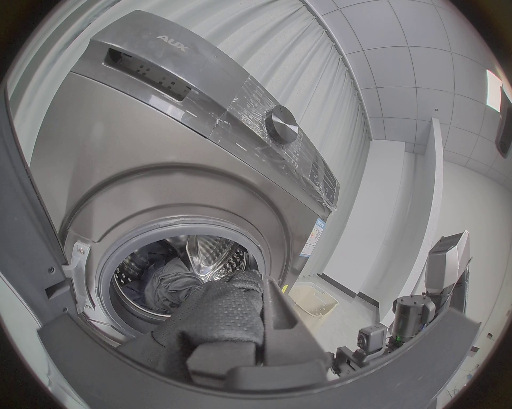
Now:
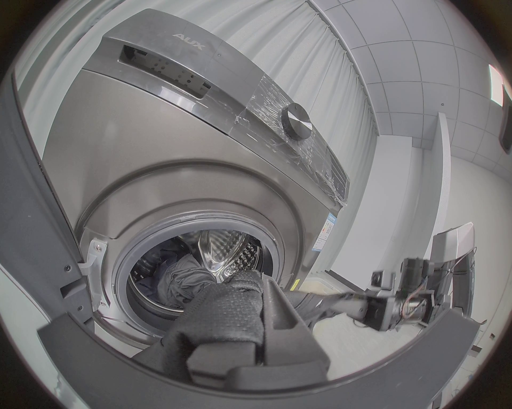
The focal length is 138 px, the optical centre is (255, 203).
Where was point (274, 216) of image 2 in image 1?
[258, 221]
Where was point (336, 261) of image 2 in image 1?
[328, 264]
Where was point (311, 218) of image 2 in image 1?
[298, 223]
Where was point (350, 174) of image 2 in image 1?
[343, 178]
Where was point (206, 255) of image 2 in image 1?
[194, 258]
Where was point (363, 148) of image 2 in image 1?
[356, 152]
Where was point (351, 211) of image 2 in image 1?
[343, 215]
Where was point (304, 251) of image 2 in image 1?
[291, 257]
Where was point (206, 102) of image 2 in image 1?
[186, 104]
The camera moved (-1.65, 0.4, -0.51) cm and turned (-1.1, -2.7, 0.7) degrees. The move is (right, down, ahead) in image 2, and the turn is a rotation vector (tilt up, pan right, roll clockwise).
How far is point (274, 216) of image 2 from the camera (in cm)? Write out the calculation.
Same point in image 1: (258, 221)
Lens distortion: small
Without the rotation = (258, 221) rotated by (1.1, 2.7, -0.7) degrees = (265, 218)
Shift in x = 265 - 274 = -9 px, too small to triangulate
Estimated depth ≈ 24.4 cm
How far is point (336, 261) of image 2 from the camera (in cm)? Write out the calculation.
Same point in image 1: (328, 264)
Lens distortion: too large to triangulate
Estimated depth ≈ 206.7 cm
